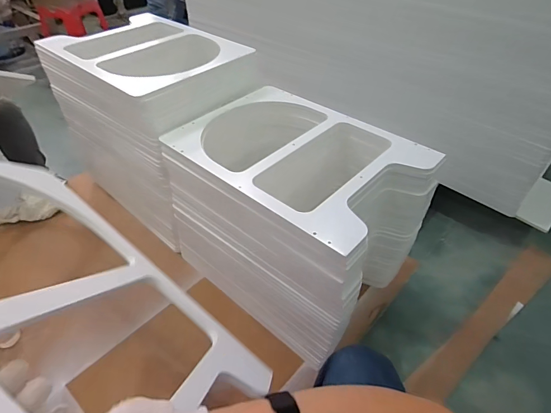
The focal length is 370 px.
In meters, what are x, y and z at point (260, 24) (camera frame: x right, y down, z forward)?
(-0.085, -1.048, 2.108)

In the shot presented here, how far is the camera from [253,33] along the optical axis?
2152 mm

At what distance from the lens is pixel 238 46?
1129mm

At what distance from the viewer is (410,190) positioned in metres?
0.892

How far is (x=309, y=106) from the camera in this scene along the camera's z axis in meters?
1.063

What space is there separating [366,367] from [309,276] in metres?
0.205

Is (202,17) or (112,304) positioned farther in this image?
(202,17)

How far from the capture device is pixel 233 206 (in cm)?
86.3

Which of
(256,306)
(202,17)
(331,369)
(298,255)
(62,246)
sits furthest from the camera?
(202,17)

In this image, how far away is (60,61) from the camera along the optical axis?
1118mm

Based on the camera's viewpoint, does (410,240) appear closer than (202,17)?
Yes

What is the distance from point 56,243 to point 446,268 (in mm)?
1483

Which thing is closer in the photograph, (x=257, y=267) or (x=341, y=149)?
(x=257, y=267)

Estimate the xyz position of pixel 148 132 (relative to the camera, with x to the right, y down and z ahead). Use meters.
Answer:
(-0.321, -0.188, 0.929)

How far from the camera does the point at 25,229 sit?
4.473ft

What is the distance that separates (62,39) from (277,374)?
1200mm

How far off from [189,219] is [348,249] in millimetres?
555

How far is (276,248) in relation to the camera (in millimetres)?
813

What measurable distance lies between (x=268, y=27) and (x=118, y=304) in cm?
172.1

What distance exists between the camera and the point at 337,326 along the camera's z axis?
0.784 meters

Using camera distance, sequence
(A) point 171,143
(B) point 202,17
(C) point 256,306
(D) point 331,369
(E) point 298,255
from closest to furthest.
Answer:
(D) point 331,369, (E) point 298,255, (A) point 171,143, (C) point 256,306, (B) point 202,17

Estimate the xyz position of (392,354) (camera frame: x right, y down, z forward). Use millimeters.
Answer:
(374, 476, 1175)

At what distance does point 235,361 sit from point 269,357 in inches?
16.86
